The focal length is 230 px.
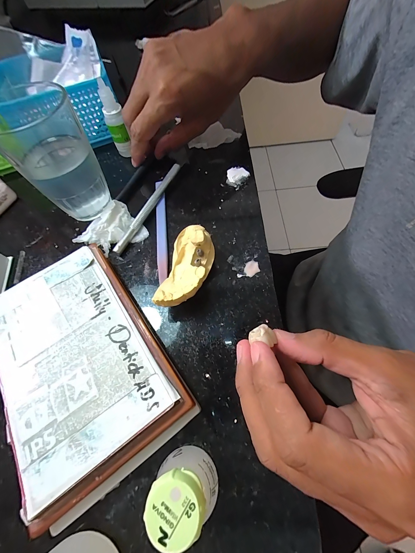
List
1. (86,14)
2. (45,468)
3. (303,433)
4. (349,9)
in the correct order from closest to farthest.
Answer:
(303,433)
(45,468)
(349,9)
(86,14)

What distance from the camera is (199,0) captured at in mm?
600

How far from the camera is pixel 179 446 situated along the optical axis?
0.137 meters

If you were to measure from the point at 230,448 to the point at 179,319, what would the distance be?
8.7 centimetres

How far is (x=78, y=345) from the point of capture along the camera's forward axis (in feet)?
0.492

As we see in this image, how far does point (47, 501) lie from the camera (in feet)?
0.365

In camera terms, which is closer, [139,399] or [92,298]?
[139,399]

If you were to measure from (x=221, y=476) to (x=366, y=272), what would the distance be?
266mm

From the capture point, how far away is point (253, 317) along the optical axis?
17.2cm

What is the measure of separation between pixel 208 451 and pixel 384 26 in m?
0.414

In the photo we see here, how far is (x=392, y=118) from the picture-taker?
0.781ft

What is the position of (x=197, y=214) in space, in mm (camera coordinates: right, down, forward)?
(-10, -61, 225)

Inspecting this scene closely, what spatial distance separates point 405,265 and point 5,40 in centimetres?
52.1

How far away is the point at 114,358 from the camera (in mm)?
143

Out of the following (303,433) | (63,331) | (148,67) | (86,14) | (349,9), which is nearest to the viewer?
(303,433)

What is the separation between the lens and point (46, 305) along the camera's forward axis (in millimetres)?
167

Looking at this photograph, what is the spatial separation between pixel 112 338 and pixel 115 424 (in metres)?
0.049

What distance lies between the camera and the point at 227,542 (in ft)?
0.385

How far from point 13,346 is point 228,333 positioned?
14.7 centimetres

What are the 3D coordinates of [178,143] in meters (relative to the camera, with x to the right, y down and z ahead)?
(-0.032, -0.146, 0.250)

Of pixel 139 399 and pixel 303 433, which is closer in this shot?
pixel 303 433

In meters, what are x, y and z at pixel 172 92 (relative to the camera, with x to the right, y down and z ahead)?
(-0.029, -0.153, 0.188)
